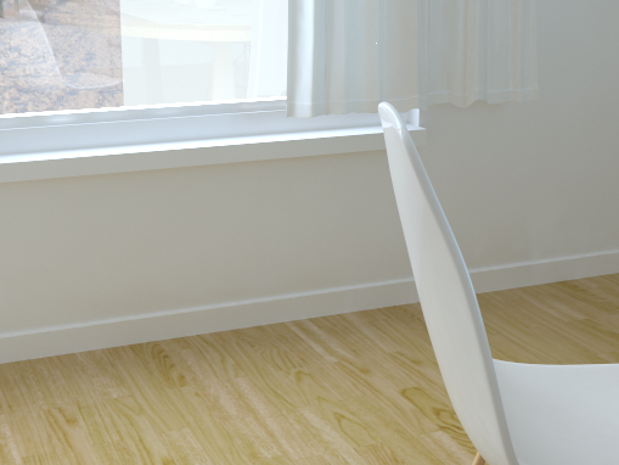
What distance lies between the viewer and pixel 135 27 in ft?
9.33

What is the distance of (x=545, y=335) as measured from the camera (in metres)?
3.05

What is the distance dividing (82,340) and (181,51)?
0.83m

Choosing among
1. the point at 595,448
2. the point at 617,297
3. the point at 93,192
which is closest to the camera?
the point at 595,448

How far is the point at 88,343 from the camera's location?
2.91m

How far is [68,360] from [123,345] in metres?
0.17

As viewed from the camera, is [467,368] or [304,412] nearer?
[467,368]

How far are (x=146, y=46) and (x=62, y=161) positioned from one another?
0.40m

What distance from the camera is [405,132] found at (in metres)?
1.22

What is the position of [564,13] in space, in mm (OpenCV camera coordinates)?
(773, -662, 3263)

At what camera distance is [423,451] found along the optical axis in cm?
238

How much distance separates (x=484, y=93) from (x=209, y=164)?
82cm

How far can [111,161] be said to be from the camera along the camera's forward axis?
2763mm

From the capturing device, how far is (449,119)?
10.5ft

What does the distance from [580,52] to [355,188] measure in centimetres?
84

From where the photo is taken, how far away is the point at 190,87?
9.66ft

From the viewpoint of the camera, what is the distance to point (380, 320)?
315cm

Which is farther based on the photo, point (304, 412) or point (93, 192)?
point (93, 192)

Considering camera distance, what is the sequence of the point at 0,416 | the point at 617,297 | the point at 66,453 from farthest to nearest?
the point at 617,297 → the point at 0,416 → the point at 66,453

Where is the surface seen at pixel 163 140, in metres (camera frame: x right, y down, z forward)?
(-0.40, -0.25, 2.92)

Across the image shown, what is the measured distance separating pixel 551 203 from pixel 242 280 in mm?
1049

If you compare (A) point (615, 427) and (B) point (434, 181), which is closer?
(A) point (615, 427)

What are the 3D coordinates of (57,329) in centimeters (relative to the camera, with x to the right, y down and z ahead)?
(-67, 26, 287)
